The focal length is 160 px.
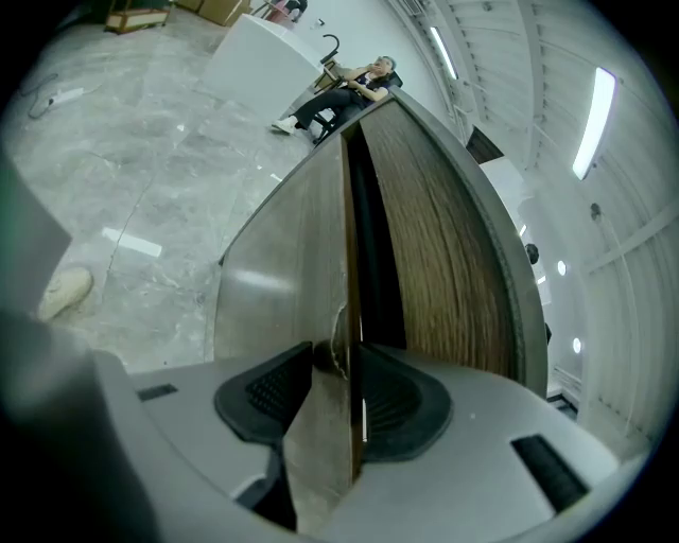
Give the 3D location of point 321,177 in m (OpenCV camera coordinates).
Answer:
(-0.015, -0.091, 0.154)

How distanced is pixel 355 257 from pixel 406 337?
0.067m

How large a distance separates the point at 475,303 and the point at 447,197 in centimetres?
6.2

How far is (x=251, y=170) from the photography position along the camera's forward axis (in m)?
0.819

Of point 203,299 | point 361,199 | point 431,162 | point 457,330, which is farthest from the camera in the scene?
point 203,299

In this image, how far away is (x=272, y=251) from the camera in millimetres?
179

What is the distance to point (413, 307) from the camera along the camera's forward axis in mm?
81

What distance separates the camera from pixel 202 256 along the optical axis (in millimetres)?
546

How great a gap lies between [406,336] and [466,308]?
0.112 feet

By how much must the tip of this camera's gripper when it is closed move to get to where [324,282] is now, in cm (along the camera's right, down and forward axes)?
(-0.2, -4.0, 1.3)

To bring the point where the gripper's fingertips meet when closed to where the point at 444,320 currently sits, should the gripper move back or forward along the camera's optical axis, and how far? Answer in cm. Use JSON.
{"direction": "back", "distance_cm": 3.8}

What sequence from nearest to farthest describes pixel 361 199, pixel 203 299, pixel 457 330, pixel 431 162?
pixel 457 330 → pixel 431 162 → pixel 361 199 → pixel 203 299

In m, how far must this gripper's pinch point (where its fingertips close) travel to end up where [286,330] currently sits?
0.044

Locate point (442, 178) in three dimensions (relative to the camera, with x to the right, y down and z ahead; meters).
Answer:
(0.068, -0.055, 0.084)

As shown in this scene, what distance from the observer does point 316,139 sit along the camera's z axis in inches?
59.02

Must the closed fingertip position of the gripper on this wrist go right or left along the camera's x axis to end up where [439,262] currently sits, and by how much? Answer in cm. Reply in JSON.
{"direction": "right", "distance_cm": 6.2}

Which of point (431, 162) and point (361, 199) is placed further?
point (361, 199)

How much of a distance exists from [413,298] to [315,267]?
76 mm

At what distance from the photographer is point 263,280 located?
17.4cm

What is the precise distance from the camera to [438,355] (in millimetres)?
65

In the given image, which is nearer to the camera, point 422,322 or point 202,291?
point 422,322

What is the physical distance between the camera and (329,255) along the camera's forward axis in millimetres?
123

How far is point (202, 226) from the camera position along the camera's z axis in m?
0.563

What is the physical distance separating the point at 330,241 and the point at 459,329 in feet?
0.337

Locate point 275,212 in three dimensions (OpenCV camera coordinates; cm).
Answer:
(-8.6, -7.3, 21.1)

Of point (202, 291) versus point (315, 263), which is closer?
point (315, 263)

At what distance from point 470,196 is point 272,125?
1600mm
